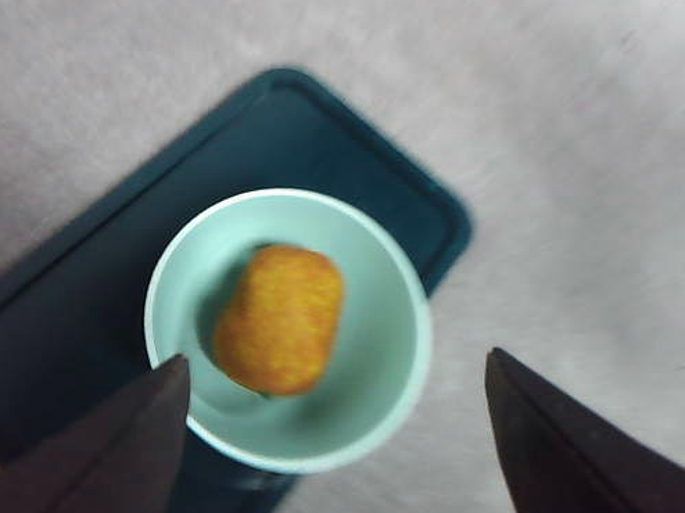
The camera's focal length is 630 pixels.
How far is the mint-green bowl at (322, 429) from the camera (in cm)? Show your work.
True size ≈ 12.3 cm
Opposite edges: (215, 206), (366, 453)
Apparent size = √((366 - 215)² + (453 - 206)²) = 289 px
Distance from the camera = focal length · true size / apparent size = 630 · 12.3 / 289 = 26.8 cm
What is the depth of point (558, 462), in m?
0.090
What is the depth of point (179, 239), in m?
0.269
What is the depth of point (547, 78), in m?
0.460
